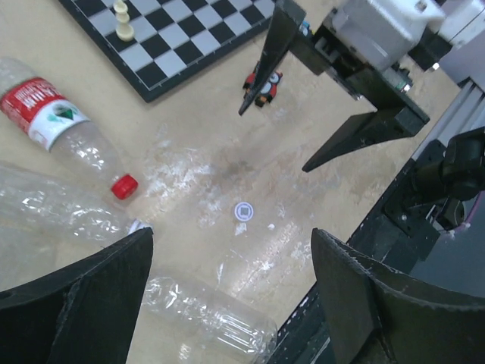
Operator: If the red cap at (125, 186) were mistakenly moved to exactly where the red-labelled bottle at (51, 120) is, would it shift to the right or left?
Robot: left
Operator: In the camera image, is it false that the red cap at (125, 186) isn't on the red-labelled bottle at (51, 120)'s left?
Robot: no
